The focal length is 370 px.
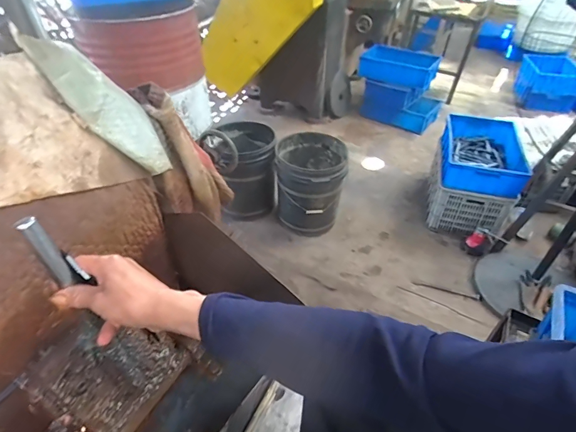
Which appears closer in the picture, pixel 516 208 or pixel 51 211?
pixel 51 211

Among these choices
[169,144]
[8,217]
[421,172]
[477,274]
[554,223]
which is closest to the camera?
[8,217]

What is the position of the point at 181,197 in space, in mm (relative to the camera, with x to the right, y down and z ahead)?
(-215, -37, 750)

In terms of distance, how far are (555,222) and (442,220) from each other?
58.2 centimetres

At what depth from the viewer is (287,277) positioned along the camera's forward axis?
1.72 meters

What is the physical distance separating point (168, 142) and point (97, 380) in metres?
0.41

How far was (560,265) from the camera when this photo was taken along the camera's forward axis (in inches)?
74.78

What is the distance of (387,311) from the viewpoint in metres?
1.65

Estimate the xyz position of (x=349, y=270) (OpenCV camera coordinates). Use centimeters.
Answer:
(30.2, 26.8, 183.8)

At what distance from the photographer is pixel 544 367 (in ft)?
0.82

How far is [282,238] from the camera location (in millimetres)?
1975

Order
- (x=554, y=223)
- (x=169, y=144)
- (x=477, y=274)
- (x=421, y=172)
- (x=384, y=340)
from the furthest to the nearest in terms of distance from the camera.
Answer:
(x=421, y=172), (x=554, y=223), (x=477, y=274), (x=169, y=144), (x=384, y=340)

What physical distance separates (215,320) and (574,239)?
2117 millimetres

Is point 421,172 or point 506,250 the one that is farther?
point 421,172

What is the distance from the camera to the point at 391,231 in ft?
6.73

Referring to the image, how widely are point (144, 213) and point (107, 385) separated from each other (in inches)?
10.40

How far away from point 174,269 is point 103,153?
0.910 ft

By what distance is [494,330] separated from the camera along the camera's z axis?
34.01 inches

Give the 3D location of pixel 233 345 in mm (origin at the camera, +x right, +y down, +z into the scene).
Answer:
(-55, 129, 372)

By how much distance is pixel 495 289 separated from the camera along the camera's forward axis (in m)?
1.68

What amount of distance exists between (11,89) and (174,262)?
14.95 inches

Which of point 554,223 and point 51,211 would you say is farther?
point 554,223

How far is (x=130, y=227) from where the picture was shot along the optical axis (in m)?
0.61
